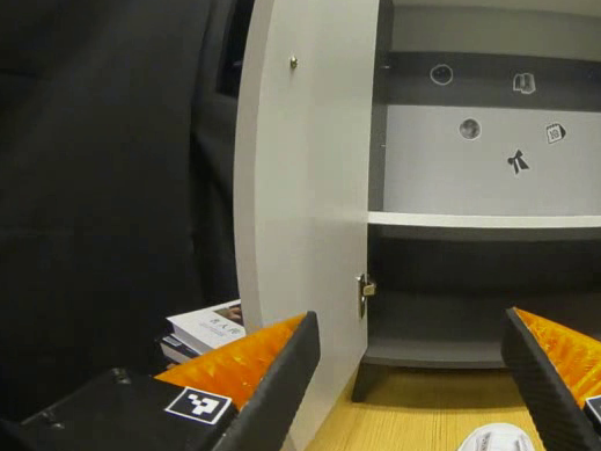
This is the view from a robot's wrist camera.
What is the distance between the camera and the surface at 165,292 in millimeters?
I'd say 963 millimetres.

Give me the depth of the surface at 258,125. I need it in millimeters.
Estimated at 215 millimetres.

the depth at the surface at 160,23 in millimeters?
Roughly 806 millimetres from the viewpoint.

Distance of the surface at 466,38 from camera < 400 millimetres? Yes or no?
no

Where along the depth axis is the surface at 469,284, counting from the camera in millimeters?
Close to 640 millimetres.

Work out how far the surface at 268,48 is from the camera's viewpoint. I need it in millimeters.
206 millimetres, roughly.

